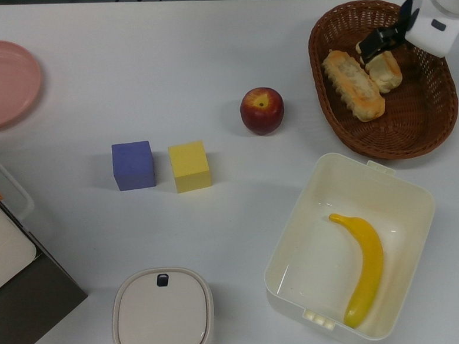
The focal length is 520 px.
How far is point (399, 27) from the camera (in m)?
0.820
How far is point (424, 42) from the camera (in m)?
0.735
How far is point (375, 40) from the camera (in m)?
0.837
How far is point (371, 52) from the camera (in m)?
0.861
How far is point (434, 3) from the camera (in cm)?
72.3
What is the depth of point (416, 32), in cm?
73.1
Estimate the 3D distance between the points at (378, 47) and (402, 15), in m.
0.061
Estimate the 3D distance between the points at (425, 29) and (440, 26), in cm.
2.2
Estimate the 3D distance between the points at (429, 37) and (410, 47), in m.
0.219
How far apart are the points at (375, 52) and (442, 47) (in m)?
0.157
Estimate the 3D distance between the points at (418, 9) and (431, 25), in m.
0.029
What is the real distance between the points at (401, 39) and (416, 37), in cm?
12.2
